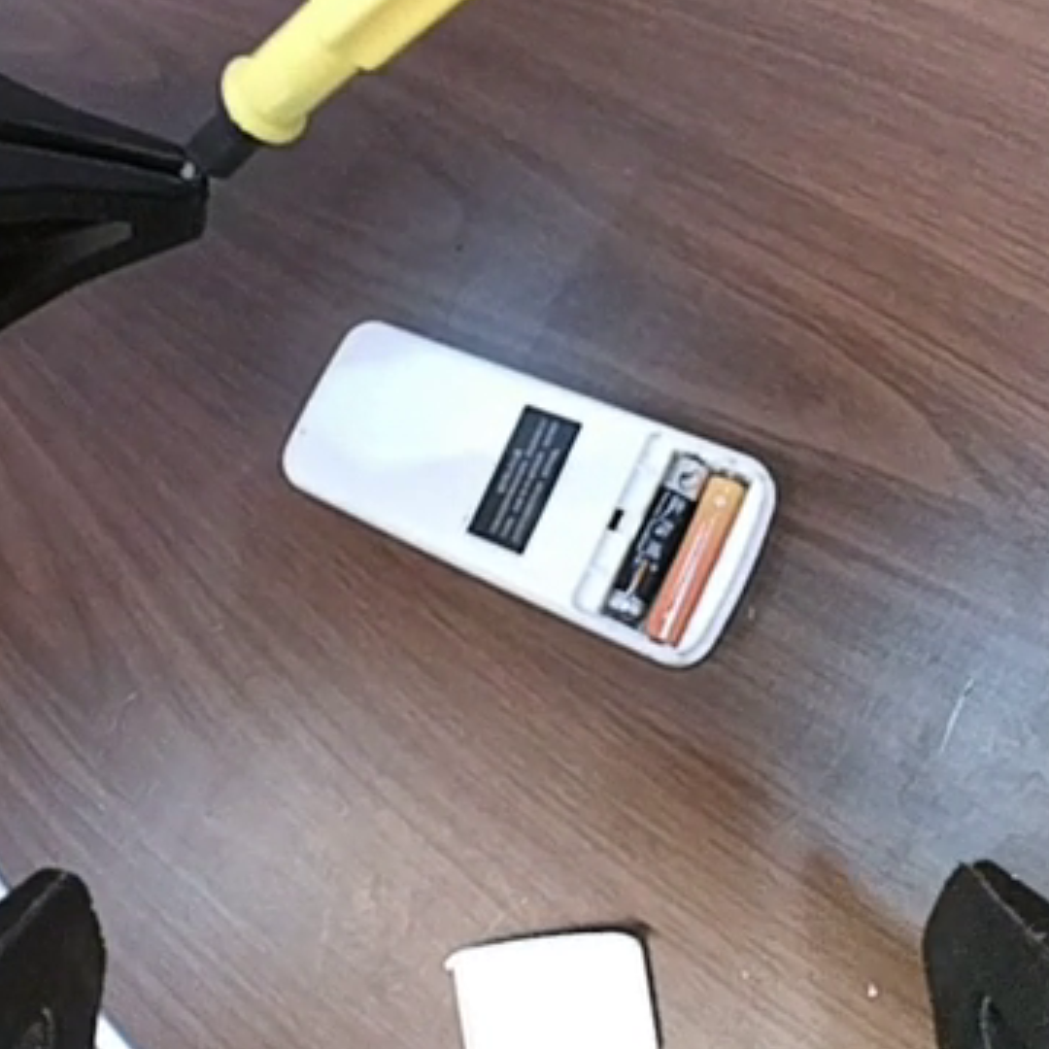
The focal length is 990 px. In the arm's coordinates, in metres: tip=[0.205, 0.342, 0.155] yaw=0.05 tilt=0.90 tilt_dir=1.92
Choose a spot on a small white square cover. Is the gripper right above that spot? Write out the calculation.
Small white square cover: pixel (555, 1003)
Spot straight below the gripper: (729, 874)
Gap right in the image ≈ -0.044 m
Gap up in the image ≈ -0.031 m
Image right, in the arm's axes = (cos(yaw), sin(yaw)) = (cos(0.05), sin(0.05)) = (0.999, 0.050)
Image up, in the arm's axes = (-sin(yaw), cos(yaw)) = (-0.050, 0.999)
Move = gap right × image right + gap up × image up = -0.044 × (0.999, 0.050) + (-0.031) × (-0.050, 0.999) = (-0.042, -0.033) m
Target = tip + move = (0.205, 0.342) + (-0.042, -0.033) = (0.163, 0.309) m
Distance to move = √((-0.042)² + (-0.033)²) = 0.053 m
Lined up (within 0.02 m)? 0.053 ≥ 0.02, so no
